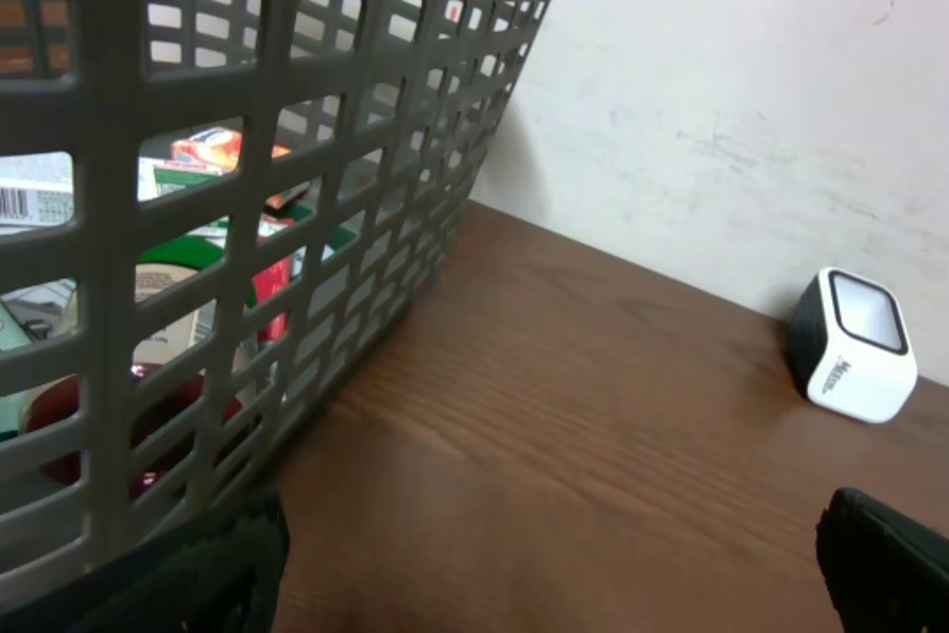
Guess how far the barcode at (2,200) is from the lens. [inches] About 10.9 in
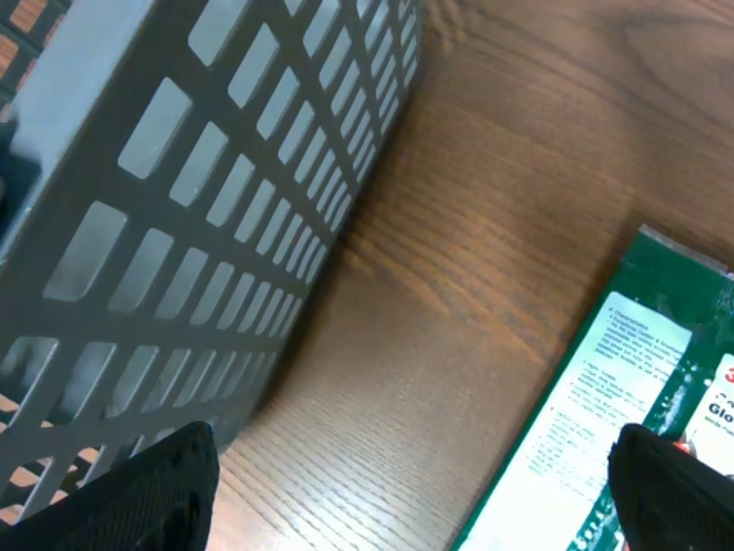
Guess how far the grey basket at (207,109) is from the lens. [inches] About 6.1 in
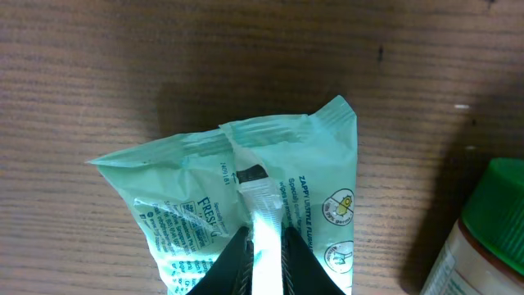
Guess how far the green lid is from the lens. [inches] About 3.1 in
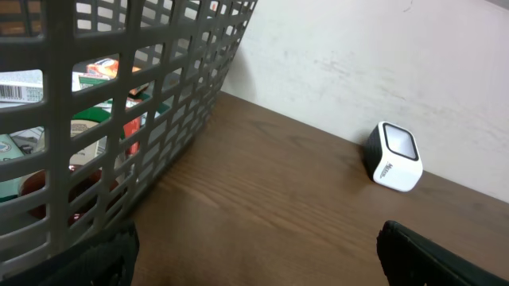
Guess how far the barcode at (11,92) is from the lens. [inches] About 10.9 in
